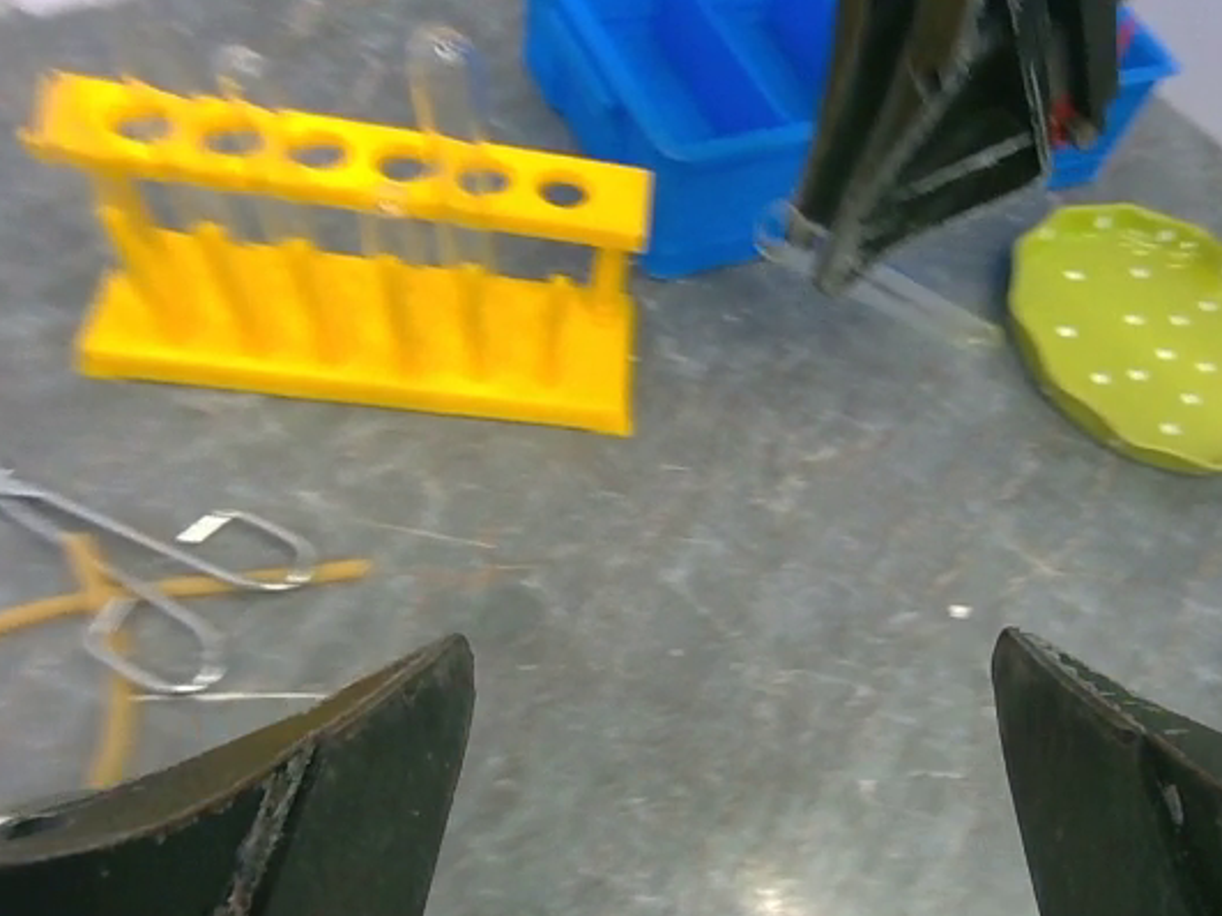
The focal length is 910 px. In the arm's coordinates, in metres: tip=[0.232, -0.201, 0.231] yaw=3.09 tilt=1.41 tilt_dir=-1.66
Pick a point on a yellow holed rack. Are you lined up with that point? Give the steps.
Yellow holed rack: pixel (210, 309)
Where the gripper would land, going straight down: (613, 888)
Gap right in the picture: about -0.194 m
Gap up in the picture: about 0.227 m
Picture right, in the arm's axes = (cos(yaw), sin(yaw)) = (cos(3.09), sin(3.09)) = (-0.999, 0.052)
Picture up, in the arm's axes = (-sin(yaw), cos(yaw)) = (-0.052, -0.999)
Move = gap right * picture right + gap up * picture up = -0.194 * (-0.999, 0.052) + 0.227 * (-0.052, -0.999) = (0.182, -0.237) m
Goal = tip + move = (0.232, -0.201) + (0.182, -0.237) = (0.414, -0.438) m
Distance to move = sqrt(0.182^2 + (-0.237)^2) = 0.299 m
Lined up (within 0.02 m)? 0.299 >= 0.02, so no
